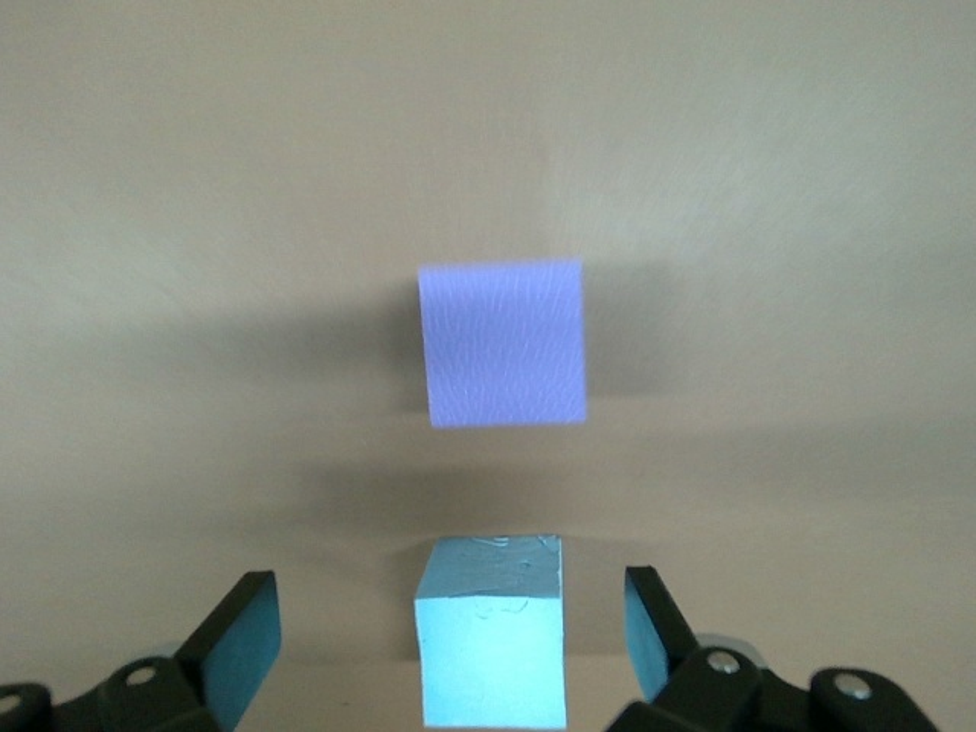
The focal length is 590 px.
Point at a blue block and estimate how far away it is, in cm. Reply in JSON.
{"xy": [491, 632], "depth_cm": 23.2}
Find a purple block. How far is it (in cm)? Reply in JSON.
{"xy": [504, 343], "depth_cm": 22.0}
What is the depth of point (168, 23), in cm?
26.8
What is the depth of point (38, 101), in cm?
28.0
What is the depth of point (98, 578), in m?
0.320
